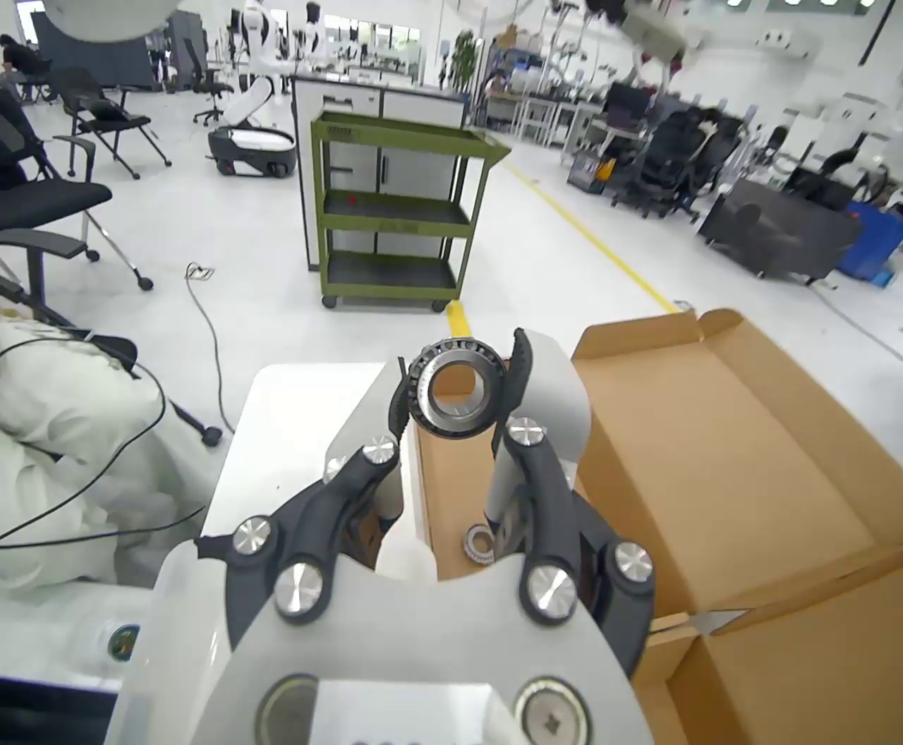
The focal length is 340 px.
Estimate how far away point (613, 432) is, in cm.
38.9
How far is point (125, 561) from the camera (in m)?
0.774
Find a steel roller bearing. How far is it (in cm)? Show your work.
Location: (459, 420)
Edges: (448, 438), (461, 338)
Size in the image = √((461 - 448)² + (438 - 338)²) = 101 px
True size ≈ 3.6 cm
Distance = focal length · true size / size in the image = 340 · 3.6 / 101 = 12.1 cm
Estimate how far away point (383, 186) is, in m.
1.560
